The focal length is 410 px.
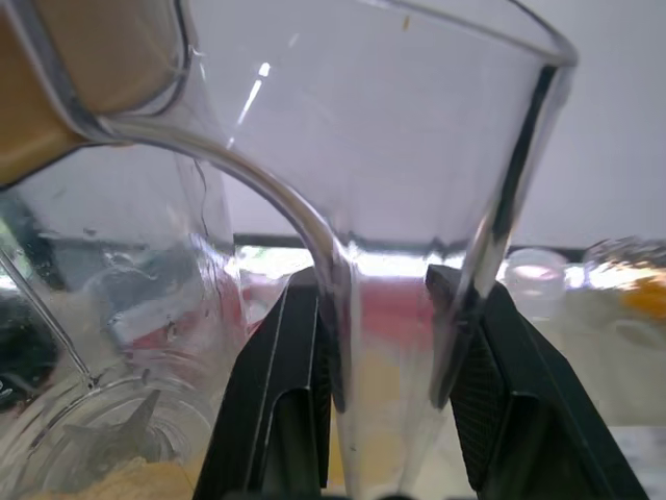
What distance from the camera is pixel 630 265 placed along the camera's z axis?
1.597ft

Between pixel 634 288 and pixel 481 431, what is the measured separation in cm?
51.8

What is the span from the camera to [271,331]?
68 millimetres

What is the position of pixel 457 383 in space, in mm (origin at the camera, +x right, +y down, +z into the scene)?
(24, 24, 75)

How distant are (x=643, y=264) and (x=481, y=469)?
1.797 feet

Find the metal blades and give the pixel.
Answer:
(105,436)

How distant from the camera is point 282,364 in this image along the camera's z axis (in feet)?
0.208

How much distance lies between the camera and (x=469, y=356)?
0.071 metres

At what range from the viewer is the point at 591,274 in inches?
19.38

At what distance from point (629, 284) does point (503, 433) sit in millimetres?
520

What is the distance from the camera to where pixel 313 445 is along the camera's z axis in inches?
2.75

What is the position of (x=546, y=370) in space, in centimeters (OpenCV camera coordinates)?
(3.4, 1.9, 6.4)

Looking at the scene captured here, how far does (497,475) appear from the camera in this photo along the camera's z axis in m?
0.064

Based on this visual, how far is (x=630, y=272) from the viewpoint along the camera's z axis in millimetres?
481

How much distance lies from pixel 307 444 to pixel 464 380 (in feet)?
0.097
